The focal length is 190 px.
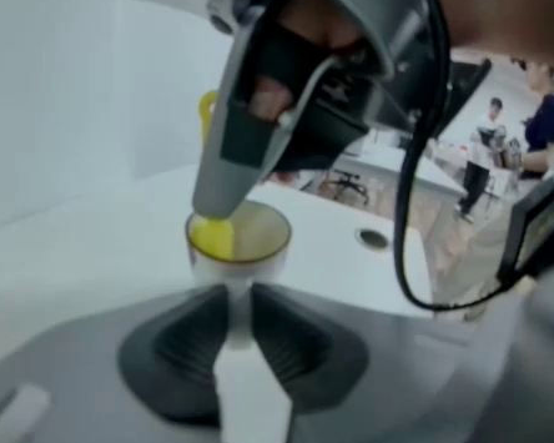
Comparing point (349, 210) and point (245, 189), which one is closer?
point (245, 189)

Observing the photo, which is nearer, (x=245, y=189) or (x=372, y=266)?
(x=245, y=189)

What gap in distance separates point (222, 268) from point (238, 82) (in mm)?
98

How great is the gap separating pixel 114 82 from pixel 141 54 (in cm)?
19.1

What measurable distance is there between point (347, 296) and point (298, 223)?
0.134 metres

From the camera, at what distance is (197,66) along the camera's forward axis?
0.473m

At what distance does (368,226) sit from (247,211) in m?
0.251

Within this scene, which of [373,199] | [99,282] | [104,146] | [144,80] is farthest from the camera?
[373,199]

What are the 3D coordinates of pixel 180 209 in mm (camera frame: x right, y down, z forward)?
(-167, -19, 298)

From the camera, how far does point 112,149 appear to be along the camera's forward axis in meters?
0.291

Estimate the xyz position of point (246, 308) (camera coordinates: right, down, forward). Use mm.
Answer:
(-14, 44, 92)

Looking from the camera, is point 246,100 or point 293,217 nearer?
point 246,100

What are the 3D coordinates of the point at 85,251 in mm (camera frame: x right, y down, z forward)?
(-248, 52, 173)

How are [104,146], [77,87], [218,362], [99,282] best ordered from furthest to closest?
[104,146] → [77,87] → [99,282] → [218,362]

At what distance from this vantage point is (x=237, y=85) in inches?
2.60

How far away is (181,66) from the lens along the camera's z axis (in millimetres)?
424

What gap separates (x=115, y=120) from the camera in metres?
0.269

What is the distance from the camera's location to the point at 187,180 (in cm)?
39.7

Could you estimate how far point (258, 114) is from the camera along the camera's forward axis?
0.251ft

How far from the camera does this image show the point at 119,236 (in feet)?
0.697

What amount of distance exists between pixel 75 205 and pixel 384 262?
0.539 metres

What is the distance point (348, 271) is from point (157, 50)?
0.699 metres

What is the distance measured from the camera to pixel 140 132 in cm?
39.7
